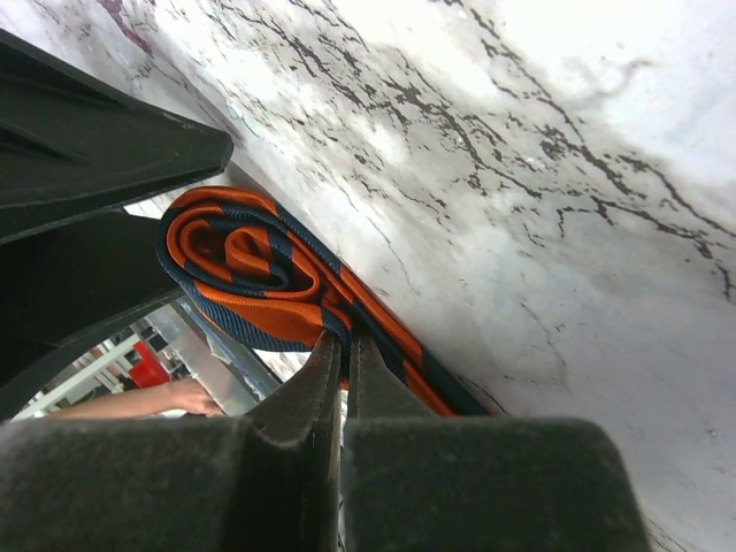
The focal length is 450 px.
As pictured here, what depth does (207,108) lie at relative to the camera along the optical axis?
0.137 metres

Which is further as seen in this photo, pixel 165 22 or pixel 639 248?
pixel 165 22

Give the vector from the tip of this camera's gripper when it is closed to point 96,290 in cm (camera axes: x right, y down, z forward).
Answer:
(-9.5, -1.5, 1.5)

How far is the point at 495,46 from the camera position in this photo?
0.205 ft

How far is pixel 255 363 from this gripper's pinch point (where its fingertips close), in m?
0.222

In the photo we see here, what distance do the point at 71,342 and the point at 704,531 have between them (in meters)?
0.187

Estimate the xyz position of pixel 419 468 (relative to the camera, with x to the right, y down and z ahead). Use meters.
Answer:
(0.003, 0.013, 0.032)

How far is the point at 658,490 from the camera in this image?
0.315ft

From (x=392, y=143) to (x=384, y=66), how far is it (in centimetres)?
1.5

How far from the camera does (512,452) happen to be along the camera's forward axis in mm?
32

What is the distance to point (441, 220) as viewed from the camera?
0.305 feet

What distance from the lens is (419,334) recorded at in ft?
0.424

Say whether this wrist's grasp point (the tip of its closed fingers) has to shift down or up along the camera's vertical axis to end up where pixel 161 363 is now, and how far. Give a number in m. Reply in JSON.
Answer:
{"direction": "down", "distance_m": 0.164}

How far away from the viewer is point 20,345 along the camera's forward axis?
5.96 inches

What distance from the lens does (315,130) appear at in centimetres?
10.5

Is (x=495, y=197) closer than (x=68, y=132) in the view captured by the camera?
Yes

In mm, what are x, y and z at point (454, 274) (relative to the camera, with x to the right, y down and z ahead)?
(19, -1, 100)

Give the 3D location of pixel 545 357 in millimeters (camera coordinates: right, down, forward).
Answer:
(37, 17, 95)

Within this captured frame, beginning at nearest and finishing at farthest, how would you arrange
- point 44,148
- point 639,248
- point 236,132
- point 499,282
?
point 639,248 < point 499,282 < point 44,148 < point 236,132

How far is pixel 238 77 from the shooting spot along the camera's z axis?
0.375 feet

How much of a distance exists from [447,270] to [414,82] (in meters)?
0.042

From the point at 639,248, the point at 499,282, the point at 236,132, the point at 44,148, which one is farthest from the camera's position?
the point at 236,132

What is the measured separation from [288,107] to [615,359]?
0.291ft

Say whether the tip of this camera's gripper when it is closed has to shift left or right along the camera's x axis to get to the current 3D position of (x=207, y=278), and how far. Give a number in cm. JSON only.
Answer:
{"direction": "left", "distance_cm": 4.3}

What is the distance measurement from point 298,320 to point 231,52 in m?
0.074

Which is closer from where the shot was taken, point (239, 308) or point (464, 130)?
point (464, 130)

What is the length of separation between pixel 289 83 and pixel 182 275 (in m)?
0.068
